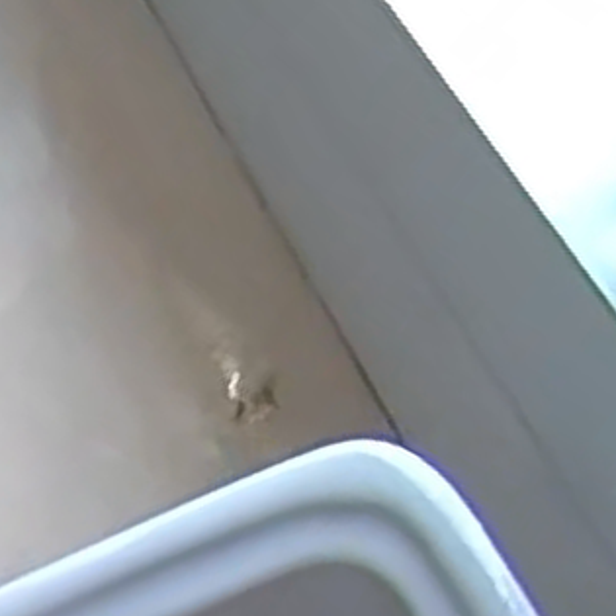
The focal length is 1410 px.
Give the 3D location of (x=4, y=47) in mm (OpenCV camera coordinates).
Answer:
(-272, -234, 1283)

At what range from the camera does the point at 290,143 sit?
0.897 metres

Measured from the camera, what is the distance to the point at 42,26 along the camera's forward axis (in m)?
1.257

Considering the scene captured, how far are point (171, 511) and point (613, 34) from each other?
1.361 feet

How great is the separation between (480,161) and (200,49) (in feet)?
1.519

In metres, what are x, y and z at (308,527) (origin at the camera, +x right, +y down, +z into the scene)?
(0.000, 0.058, 0.373)

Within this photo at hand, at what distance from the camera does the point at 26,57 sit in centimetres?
127.7

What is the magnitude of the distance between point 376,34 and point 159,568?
36.6 centimetres

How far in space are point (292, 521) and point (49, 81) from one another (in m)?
0.957

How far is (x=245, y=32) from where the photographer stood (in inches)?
35.28

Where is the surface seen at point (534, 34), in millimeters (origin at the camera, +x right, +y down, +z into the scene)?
(128, -154, 785)

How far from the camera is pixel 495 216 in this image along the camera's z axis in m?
0.610

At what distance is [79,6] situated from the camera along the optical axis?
1206mm

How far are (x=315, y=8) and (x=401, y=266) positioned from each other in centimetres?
14.8

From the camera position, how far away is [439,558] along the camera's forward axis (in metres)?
0.370

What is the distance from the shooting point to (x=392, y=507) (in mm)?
376

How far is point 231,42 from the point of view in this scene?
3.080 feet
